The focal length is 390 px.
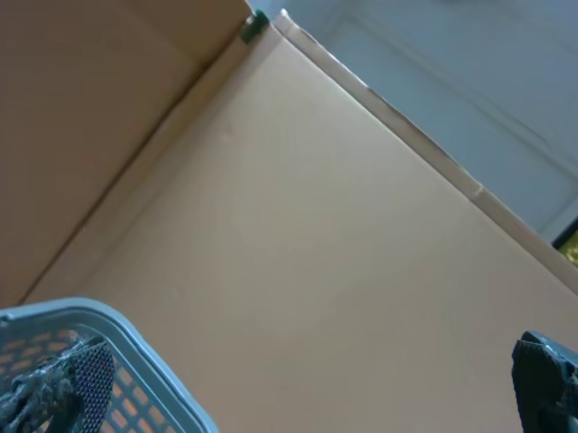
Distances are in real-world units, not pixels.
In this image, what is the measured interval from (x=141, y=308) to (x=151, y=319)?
0.104ft

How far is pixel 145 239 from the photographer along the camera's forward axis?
84.1cm

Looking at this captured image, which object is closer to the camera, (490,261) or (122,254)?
(490,261)

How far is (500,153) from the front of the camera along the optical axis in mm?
2119

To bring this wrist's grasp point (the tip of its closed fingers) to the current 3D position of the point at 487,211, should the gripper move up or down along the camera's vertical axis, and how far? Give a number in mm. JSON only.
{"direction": "up", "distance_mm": 43}

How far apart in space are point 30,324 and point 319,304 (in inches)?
17.23

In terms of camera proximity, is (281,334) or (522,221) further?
(281,334)

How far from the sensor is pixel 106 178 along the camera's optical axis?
742mm

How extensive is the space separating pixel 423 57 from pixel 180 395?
2399 millimetres

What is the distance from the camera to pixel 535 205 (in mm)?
2032

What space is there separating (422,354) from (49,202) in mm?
689

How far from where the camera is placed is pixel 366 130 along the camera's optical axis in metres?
0.71

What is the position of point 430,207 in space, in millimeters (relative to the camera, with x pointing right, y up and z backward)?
(248, 16, -670)

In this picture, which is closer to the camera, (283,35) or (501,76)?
(283,35)

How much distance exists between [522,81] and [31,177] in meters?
2.36

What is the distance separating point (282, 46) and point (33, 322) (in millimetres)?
616

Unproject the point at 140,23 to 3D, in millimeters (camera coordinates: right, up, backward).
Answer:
(-220, 287, -592)

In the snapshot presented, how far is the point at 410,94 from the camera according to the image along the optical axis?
2.36 metres

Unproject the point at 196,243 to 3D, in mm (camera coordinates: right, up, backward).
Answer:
(-185, -55, -804)

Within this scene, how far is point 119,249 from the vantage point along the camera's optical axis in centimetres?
85.8

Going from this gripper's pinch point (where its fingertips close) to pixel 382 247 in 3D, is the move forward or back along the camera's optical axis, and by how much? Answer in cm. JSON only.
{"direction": "forward", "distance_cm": 59.7}

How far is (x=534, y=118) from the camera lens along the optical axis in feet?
6.77

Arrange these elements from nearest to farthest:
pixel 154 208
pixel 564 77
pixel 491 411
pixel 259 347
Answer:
1. pixel 491 411
2. pixel 259 347
3. pixel 154 208
4. pixel 564 77

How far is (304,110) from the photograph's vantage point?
74.9 cm

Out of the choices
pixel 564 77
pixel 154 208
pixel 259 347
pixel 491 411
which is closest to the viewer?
pixel 491 411

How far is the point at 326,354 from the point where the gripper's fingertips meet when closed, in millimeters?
660

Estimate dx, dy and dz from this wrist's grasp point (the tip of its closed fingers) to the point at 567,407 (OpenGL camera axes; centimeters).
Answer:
(4.6, -0.1, 2.7)
